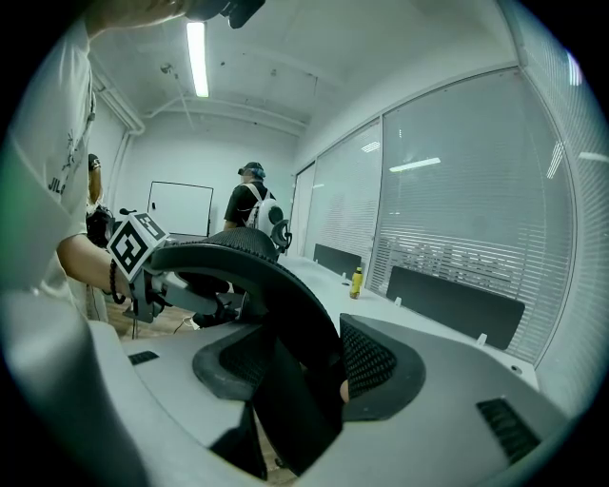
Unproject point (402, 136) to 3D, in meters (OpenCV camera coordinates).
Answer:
(0.774, -0.870, 0.875)

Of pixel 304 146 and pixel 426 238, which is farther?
pixel 304 146

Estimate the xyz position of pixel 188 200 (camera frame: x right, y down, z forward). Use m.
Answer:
(-2.098, -0.777, 2.091)

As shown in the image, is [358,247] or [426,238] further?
[358,247]

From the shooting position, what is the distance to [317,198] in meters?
2.039

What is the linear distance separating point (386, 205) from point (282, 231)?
0.832m

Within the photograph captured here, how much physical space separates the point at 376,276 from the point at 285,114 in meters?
3.450

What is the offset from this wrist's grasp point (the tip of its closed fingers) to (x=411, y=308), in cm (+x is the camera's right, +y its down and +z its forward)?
(67.8, 36.2, 64.5)

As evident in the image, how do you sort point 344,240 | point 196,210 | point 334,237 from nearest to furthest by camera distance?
point 344,240 → point 334,237 → point 196,210

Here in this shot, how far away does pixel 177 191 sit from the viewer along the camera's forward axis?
1977mm

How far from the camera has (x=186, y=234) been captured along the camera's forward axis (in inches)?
84.34

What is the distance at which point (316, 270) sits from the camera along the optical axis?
1.518 meters

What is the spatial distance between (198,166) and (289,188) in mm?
2003

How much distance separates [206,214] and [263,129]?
7.417ft

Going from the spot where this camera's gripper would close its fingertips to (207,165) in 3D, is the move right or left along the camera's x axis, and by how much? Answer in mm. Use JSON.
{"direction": "left", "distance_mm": 1993}

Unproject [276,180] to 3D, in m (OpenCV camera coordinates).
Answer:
(-0.656, -1.392, 2.963)

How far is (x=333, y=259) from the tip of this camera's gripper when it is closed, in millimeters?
1457

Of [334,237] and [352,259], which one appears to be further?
[334,237]

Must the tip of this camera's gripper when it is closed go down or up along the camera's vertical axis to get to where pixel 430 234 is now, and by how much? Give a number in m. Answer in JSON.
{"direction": "up", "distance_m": 0.109}

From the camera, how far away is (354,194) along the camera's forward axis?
136.5 cm

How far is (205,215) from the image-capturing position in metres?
2.250

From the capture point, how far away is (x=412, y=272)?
0.791m

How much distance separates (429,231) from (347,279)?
0.799 meters

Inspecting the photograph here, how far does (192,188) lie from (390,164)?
2.961 m

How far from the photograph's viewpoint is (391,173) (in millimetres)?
986

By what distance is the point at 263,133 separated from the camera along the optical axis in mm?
2712

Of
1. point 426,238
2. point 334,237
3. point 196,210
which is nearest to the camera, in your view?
point 426,238
